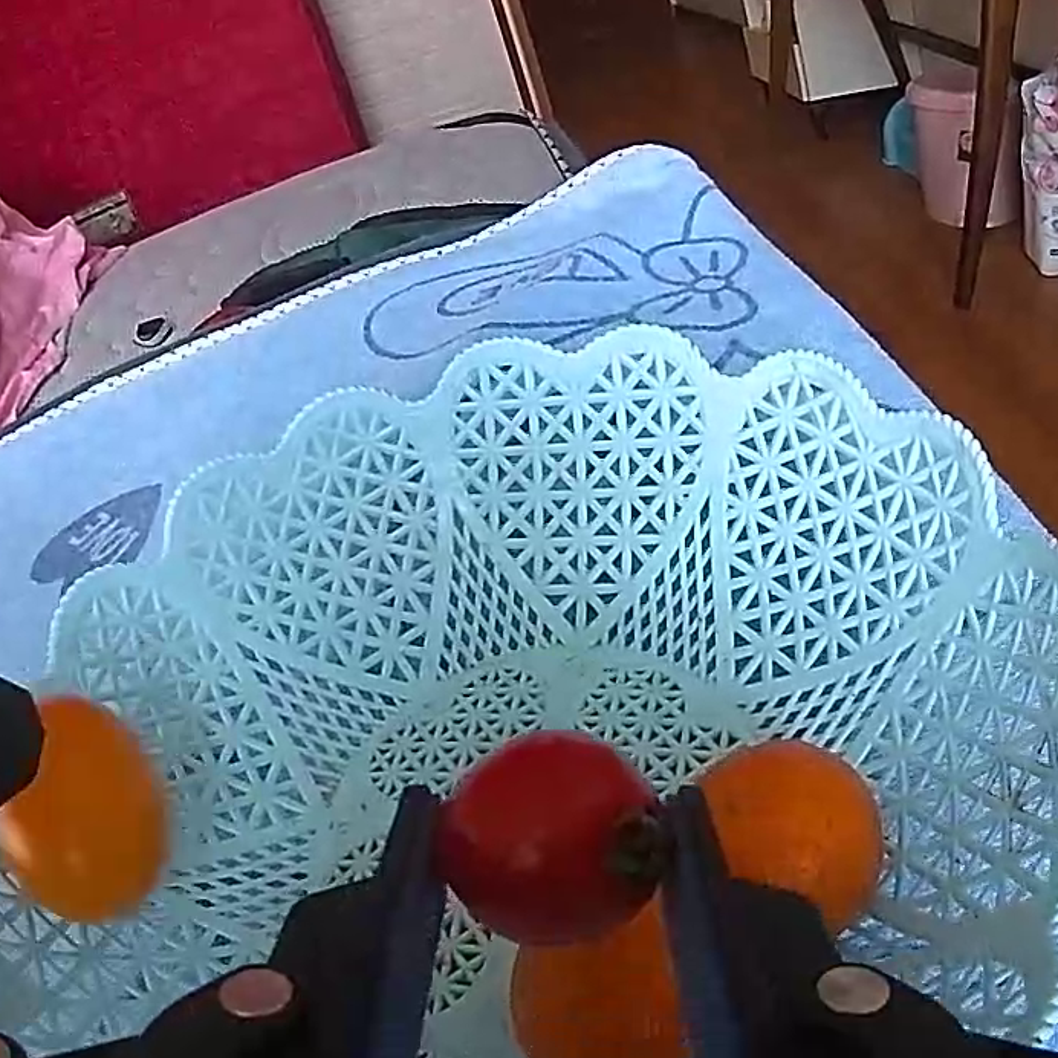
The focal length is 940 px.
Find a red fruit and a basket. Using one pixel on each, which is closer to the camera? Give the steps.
Red fruit: at (549, 858), depth: about 10.9 cm
Basket: at (603, 529), depth: about 23.7 cm
Compare the depths: 10.9 < 23.7
Answer: red fruit
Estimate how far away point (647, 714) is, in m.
0.21
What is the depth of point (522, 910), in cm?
11.2
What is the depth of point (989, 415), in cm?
136.1
